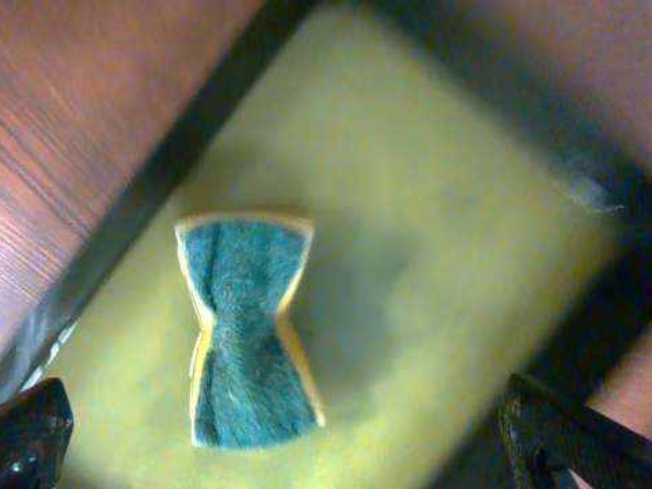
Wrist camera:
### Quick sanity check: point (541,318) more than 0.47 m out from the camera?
nope

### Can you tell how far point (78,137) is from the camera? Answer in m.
roughly 0.182 m

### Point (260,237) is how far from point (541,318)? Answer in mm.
roughly 137 mm

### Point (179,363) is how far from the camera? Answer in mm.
roughly 191 mm

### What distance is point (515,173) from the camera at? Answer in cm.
roughly 20.5 cm

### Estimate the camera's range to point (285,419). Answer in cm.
roughly 17.2 cm

